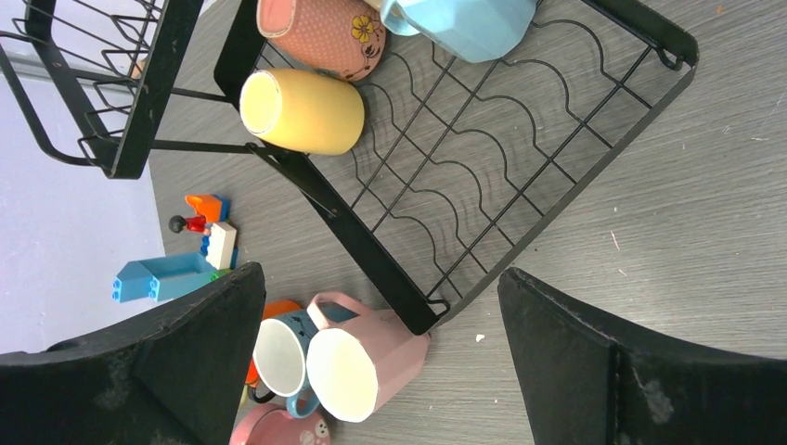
fingertips → the light blue cup located at <476, 28> ... 218 mm
sideways move to the dish rack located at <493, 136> ... 94 mm to the right
the yellow cup located at <302, 108> side relative to gripper (left/right) ... left
forward reach from the jaw tips to the dish rack ... 201 mm
